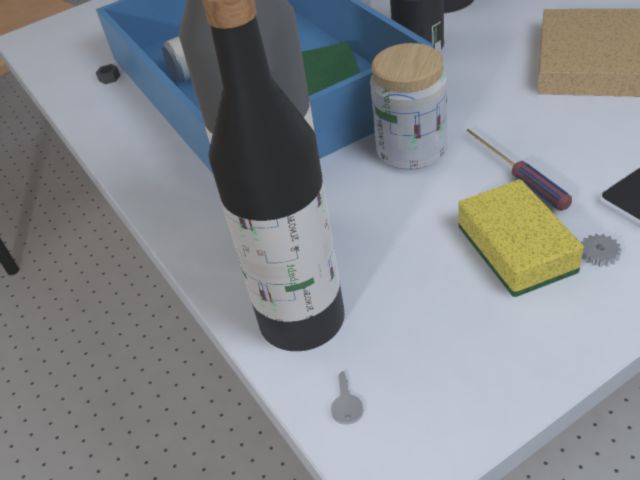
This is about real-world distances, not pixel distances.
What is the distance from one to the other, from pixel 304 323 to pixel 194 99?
425 mm

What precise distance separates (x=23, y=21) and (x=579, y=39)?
47.37 inches

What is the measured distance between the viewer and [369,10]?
85.9 cm

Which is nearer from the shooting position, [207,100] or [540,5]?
[207,100]

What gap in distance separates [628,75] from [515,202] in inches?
9.65

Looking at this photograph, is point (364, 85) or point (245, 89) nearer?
point (245, 89)

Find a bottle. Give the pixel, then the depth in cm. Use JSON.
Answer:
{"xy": [272, 190], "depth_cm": 48.8}

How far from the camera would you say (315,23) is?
3.271 feet

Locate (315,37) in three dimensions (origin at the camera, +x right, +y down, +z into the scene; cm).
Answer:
(-0.6, -27.0, 97.6)

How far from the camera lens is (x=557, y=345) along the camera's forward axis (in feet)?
1.906

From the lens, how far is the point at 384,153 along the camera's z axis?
0.755 metres

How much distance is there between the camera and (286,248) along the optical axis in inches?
20.71

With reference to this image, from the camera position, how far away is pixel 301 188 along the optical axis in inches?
19.63

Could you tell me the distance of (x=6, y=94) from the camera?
227.6cm

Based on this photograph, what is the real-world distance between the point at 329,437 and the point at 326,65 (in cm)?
46.6

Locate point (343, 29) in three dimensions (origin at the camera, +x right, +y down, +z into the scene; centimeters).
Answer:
(3.0, -26.9, 93.3)

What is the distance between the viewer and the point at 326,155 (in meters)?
0.794

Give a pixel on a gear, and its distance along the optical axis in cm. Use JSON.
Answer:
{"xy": [601, 250], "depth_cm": 63.6}

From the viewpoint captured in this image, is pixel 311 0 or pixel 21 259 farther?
pixel 21 259
